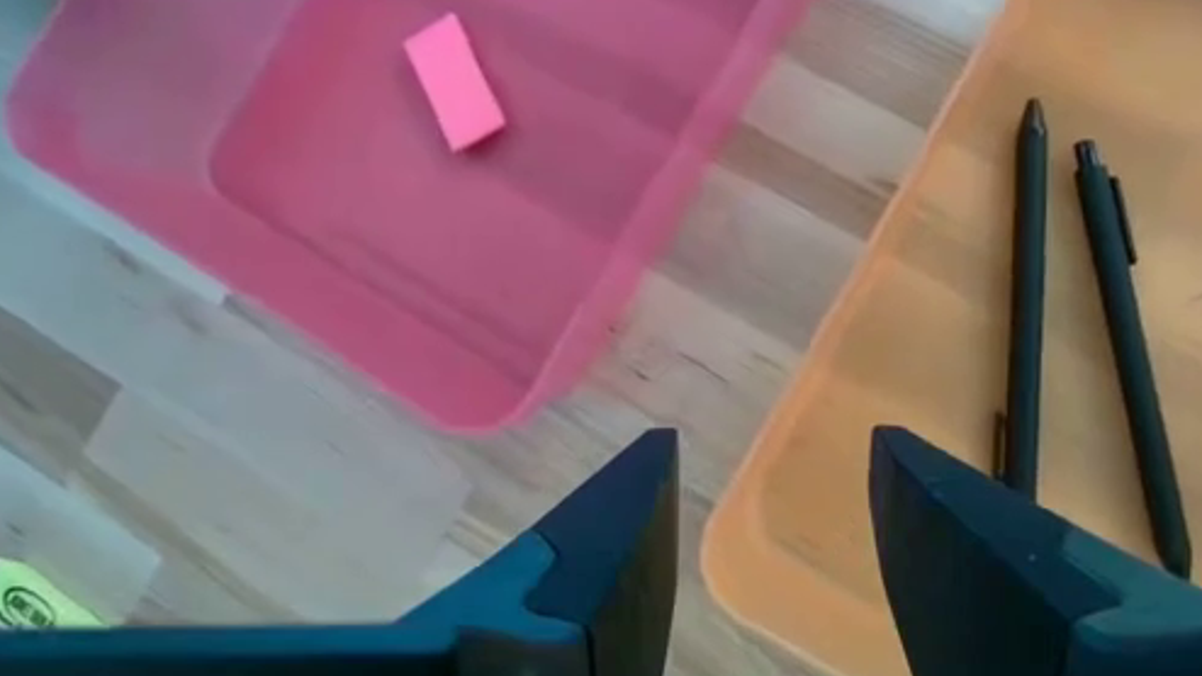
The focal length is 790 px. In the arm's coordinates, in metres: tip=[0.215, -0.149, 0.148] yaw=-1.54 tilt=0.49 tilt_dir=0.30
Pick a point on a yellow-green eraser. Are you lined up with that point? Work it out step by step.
Yellow-green eraser: at (15, 599)
Going straight down, the gripper lands at: (803, 434)
Offset right in the picture ≈ -0.290 m
Offset up in the picture ≈ -0.064 m
Picture right, in the arm's axes = (cos(yaw), sin(yaw)) = (cos(-1.54), sin(-1.54)) = (0.031, -1.000)
Picture up, in the arm's axes = (-sin(yaw), cos(yaw)) = (1.000, 0.031)
Move = offset right × picture right + offset up × picture up = -0.290 × (0.031, -1.000) + (-0.064) × (1.000, 0.031) = (-0.073, 0.288) m
Goal = tip + move = (0.215, -0.149) + (-0.073, 0.288) = (0.142, 0.139) m
Distance to move = √((-0.073)² + 0.288²) = 0.297 m
Lined up (within 0.02 m)? 0.297 ≥ 0.02, so no
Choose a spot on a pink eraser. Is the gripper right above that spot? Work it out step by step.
Pink eraser: at (458, 91)
Going straight down, the gripper lands at: (803, 434)
Offset right in the picture ≈ -0.122 m
Offset up in the picture ≈ 0.122 m
Picture right, in the arm's axes = (cos(yaw), sin(yaw)) = (cos(-1.54), sin(-1.54)) = (0.031, -1.000)
Picture up, in the arm's axes = (-sin(yaw), cos(yaw)) = (1.000, 0.031)
Move = offset right × picture right + offset up × picture up = -0.122 × (0.031, -1.000) + 0.122 × (1.000, 0.031) = (0.118, 0.126) m
Goal = tip + move = (0.215, -0.149) + (0.118, 0.126) = (0.333, -0.023) m
Distance to move = √(0.118² + 0.126²) = 0.173 m
Lined up (within 0.02 m)? 0.173 ≥ 0.02, so no
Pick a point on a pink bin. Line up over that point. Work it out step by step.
Pink bin: at (220, 103)
Going straight down, the gripper lands at: (803, 434)
Offset right in the picture ≈ -0.219 m
Offset up in the picture ≈ 0.123 m
Picture right, in the arm's axes = (cos(yaw), sin(yaw)) = (cos(-1.54), sin(-1.54)) = (0.031, -1.000)
Picture up, in the arm's axes = (-sin(yaw), cos(yaw)) = (1.000, 0.031)
Move = offset right × picture right + offset up × picture up = -0.219 × (0.031, -1.000) + 0.123 × (1.000, 0.031) = (0.116, 0.223) m
Goal = tip + move = (0.215, -0.149) + (0.116, 0.223) = (0.331, 0.074) m
Distance to move = √(0.116² + 0.223²) = 0.251 m
Lined up already (within 0.02 m)? 0.251 ≥ 0.02, so no
